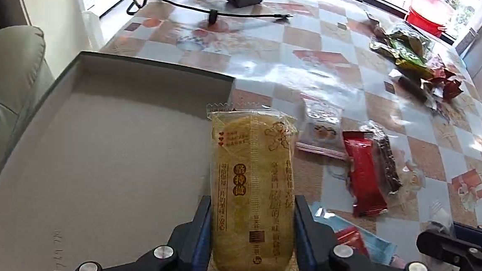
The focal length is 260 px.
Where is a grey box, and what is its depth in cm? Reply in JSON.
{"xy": [100, 155], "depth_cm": 22.3}
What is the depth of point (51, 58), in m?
0.701
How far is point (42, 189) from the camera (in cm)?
18.7
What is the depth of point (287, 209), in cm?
10.6
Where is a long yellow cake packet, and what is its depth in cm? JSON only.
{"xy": [252, 189], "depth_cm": 10.8}
